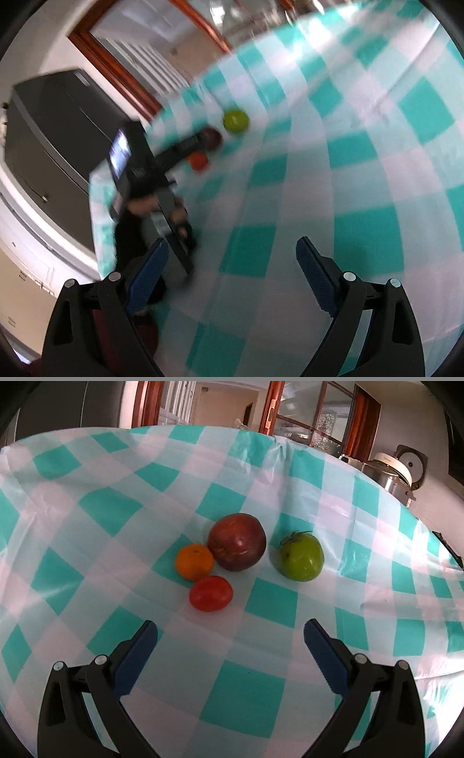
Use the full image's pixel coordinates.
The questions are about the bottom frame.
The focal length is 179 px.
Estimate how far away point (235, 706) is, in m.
0.113
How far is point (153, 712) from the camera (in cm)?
9.5
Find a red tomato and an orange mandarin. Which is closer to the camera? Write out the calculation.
Red tomato: at (211, 593), depth ≈ 16.3 cm
Orange mandarin: at (194, 562), depth ≈ 18.7 cm
Compare the depths: 16.3 < 18.7
Answer: red tomato
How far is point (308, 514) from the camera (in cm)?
23.2
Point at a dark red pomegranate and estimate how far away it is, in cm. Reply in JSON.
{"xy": [236, 542], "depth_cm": 19.3}
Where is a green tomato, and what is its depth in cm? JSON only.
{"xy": [301, 557], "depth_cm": 20.1}
